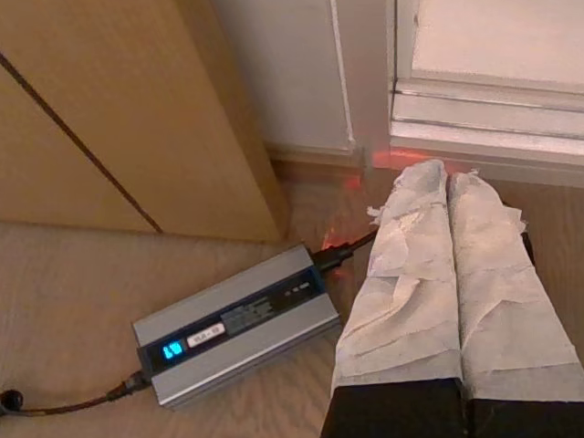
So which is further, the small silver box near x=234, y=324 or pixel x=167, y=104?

The small silver box near x=234, y=324.

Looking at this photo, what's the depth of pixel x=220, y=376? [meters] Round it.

0.70 m from the camera.

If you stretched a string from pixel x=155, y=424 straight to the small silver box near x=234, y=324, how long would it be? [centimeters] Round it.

Estimated: 16 cm.

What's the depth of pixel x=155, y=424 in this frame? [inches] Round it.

It's about 29 in away.

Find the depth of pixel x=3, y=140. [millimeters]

602 mm, roughly.

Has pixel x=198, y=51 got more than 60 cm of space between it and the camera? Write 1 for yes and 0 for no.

0

